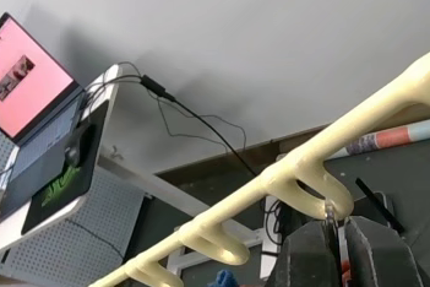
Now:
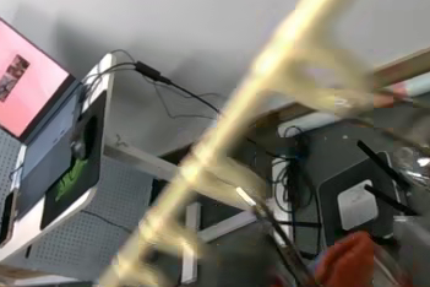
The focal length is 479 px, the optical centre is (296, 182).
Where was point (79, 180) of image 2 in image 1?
[68, 188]
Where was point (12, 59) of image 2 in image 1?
[18, 59]
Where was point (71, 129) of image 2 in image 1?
[68, 135]
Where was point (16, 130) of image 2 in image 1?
[11, 131]
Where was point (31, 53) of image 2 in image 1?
[38, 55]
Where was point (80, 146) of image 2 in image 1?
[74, 153]
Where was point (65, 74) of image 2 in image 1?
[69, 79]
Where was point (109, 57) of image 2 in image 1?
[116, 67]
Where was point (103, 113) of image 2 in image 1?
[102, 123]
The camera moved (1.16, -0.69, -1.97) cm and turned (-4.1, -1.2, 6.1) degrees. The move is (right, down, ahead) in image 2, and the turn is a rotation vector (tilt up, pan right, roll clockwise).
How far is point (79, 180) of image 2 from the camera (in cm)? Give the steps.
Match in image 1: (68, 188)
Lens distortion: small
Without the rotation = (68, 188) rotated by (4.1, 1.2, -6.1) degrees = (80, 177)
Disparity in y = 177 − 180 = -3 px, too small to triangulate
Depth by eye ≈ 101.2 cm
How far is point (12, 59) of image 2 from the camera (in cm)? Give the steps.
Match in image 1: (18, 59)
Lens distortion: too large to triangulate
Depth by eye ≈ 117.9 cm
